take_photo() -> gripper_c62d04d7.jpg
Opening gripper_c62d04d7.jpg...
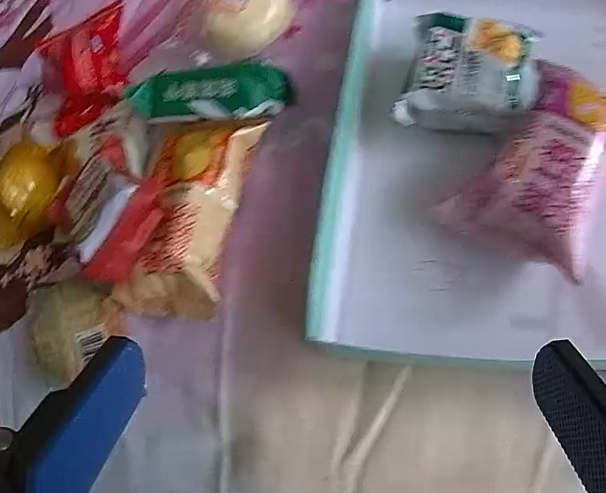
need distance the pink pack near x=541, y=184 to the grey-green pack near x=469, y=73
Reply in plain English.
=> The actual distance between the pink pack near x=541, y=184 and the grey-green pack near x=469, y=73 is close to 0.071 m.
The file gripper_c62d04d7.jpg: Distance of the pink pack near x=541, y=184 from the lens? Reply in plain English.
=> The pink pack near x=541, y=184 has a depth from the camera of 0.161 m.
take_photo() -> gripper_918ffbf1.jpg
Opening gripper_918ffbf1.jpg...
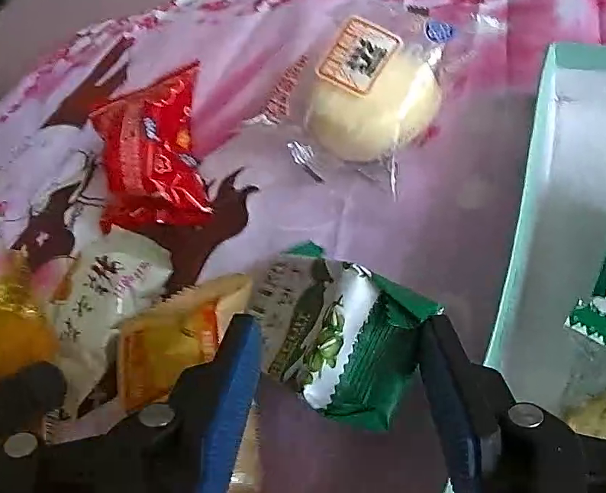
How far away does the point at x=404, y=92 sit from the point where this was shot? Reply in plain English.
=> The point at x=404, y=92 appears at a camera distance of 0.176 m.
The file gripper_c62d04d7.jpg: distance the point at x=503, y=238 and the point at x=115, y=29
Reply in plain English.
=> A straight line from the point at x=503, y=238 to the point at x=115, y=29 would be 0.278 m long.
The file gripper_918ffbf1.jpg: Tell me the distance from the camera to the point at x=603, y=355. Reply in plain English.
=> The z-distance from the camera to the point at x=603, y=355 is 0.107 m.
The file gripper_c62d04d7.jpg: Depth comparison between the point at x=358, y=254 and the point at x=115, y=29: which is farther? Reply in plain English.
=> Comparing the point at x=358, y=254 with the point at x=115, y=29, the object at greater depth is the point at x=115, y=29.
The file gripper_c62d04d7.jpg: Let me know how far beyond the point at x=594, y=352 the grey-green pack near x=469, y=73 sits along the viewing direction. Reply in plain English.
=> The distance from the camera to the grey-green pack near x=469, y=73 exceeds that to the point at x=594, y=352 by 0.036 m.
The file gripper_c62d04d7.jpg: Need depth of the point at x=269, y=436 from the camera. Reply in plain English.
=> The point at x=269, y=436 is at a depth of 0.185 m.
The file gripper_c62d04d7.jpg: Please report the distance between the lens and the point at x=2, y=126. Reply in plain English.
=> The camera's distance to the point at x=2, y=126 comes out to 0.309 m.
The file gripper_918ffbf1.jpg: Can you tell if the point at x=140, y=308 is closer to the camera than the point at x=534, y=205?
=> nope
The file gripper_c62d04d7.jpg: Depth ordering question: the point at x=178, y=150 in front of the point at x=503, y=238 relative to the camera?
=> nope
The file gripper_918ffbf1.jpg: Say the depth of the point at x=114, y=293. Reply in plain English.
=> The range from the camera to the point at x=114, y=293 is 0.196 m.
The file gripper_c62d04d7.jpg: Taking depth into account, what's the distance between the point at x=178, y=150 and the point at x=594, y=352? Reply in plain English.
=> The point at x=178, y=150 and the point at x=594, y=352 are 0.214 m apart.
